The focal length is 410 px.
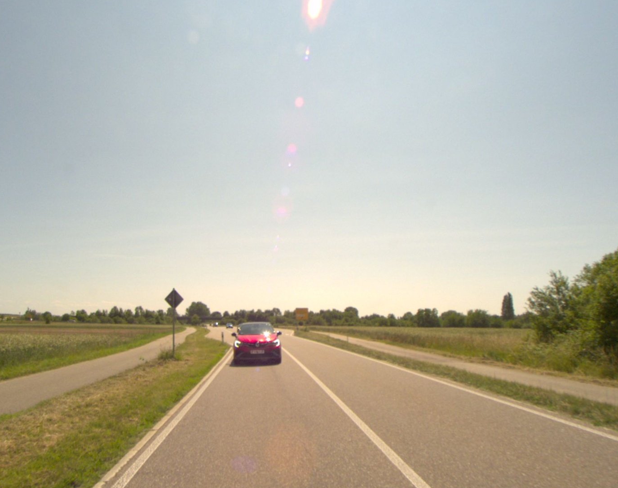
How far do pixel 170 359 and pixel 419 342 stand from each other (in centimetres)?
2191

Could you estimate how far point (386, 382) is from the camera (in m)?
10.4

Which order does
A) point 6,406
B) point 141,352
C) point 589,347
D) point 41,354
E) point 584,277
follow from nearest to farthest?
point 6,406 < point 41,354 < point 589,347 < point 141,352 < point 584,277

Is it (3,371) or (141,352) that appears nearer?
(3,371)

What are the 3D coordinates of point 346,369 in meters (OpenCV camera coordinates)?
(1.22, 4.25, 13.59)

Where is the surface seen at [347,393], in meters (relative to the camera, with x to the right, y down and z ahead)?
(0.83, 3.36, 8.89)

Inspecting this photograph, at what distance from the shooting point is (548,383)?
14.2 m

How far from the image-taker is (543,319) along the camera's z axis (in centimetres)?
2602

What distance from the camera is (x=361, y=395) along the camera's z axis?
8.76 metres

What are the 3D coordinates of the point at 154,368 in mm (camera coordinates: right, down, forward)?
(-5733, 4504, 13916)

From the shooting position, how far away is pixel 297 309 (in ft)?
255

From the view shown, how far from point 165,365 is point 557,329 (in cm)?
2112

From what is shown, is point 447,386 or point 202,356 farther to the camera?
point 202,356

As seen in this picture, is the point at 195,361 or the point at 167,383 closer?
the point at 167,383

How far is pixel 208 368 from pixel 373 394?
23.4ft

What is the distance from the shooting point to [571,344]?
1795cm

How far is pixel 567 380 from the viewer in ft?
48.5

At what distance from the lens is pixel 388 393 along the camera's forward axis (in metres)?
8.82

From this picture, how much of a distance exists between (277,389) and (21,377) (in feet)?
28.0

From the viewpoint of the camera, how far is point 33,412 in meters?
6.96

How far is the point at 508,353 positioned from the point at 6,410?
824 inches

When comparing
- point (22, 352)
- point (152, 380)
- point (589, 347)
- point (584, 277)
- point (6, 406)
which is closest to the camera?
point (6, 406)

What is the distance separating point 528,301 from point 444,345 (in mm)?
5614
